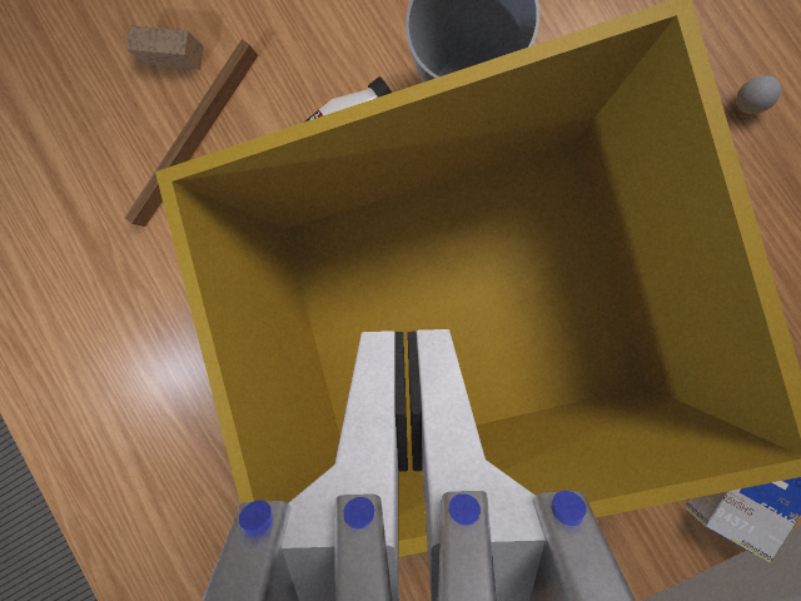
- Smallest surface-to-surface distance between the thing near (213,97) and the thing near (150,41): 0.035 meters
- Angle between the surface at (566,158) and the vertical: 90°
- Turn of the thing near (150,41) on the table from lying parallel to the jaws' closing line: 11°
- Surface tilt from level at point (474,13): 80°
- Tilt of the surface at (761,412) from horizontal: 90°
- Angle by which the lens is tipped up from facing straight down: 7°
